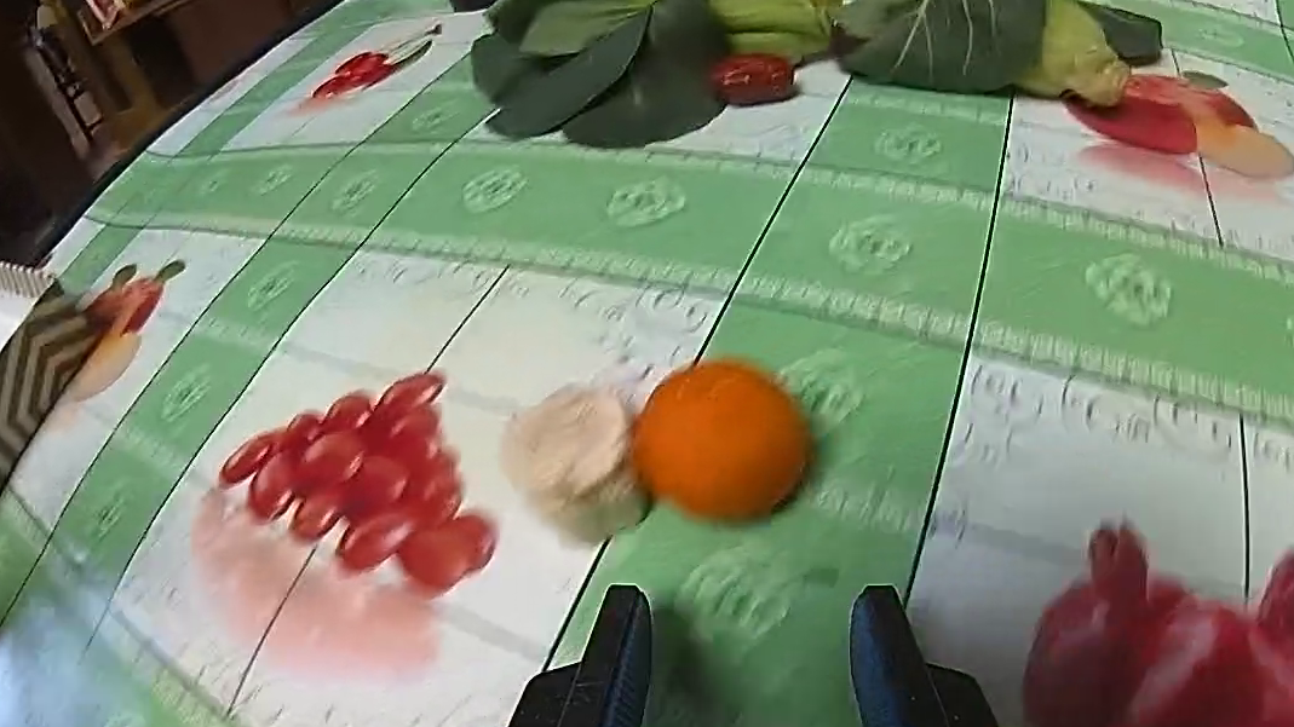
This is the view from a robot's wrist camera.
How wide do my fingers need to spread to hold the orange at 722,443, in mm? 31 millimetres
